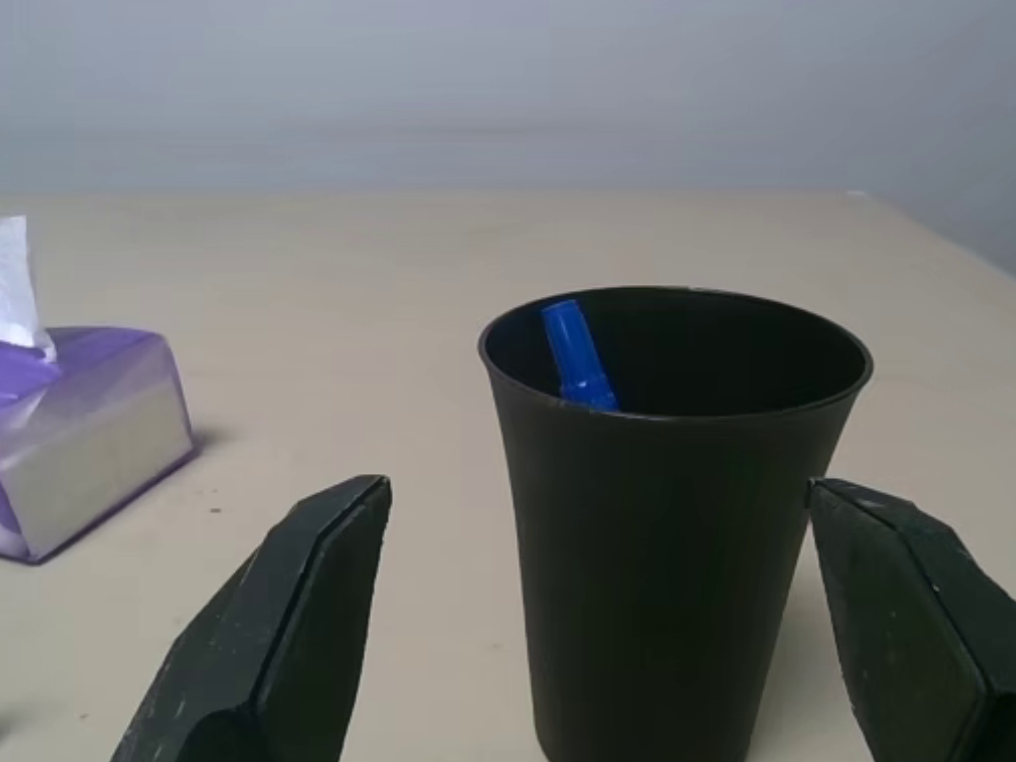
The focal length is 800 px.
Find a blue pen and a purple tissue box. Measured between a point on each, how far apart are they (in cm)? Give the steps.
Blue pen: pixel (586, 383), depth ~ 19.1 cm
Purple tissue box: pixel (13, 449), depth ~ 29.2 cm
Gap in the image plane ~ 20.2 cm
Depth gap = 29.2 - 19.1 = 10.1 cm
Distance = sqrt(gap in the image plane**2 + depth gap**2) = sqrt(20.2**2 + 10.1**2) = 22.6 cm
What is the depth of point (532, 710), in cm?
24.2
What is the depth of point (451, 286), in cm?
65.7
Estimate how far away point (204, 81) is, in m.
1.167
